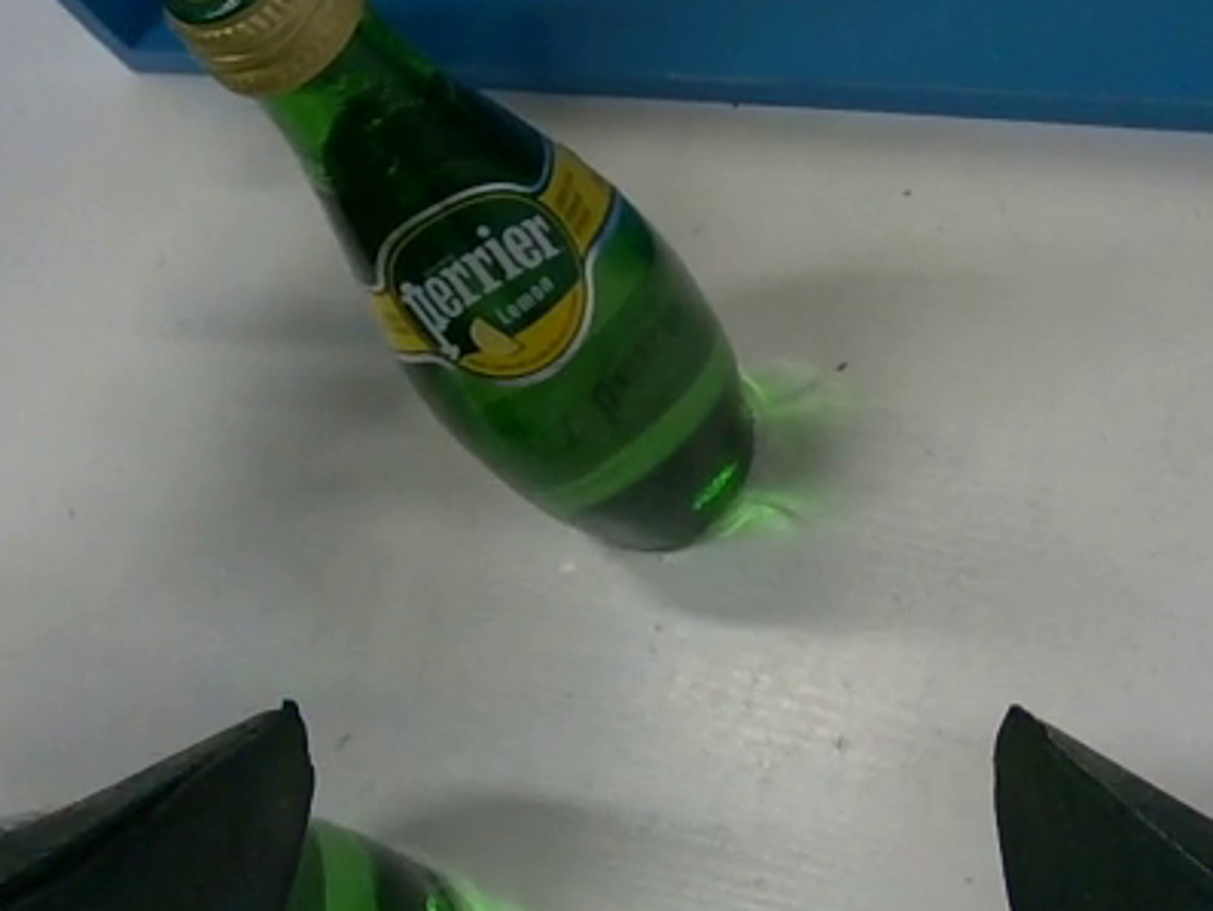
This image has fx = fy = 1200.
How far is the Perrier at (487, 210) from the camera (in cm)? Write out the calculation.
True size ≈ 4.8 cm
Edges: (373, 297), (570, 149)
Size in the image = √((570 − 373)² + (297 − 149)²) = 246 px
Distance from the camera = focal length × true size / size in the image = 1200 × 4.8 / 246 = 23.4 cm
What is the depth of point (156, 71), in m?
0.470
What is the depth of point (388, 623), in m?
0.356
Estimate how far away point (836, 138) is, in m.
0.357
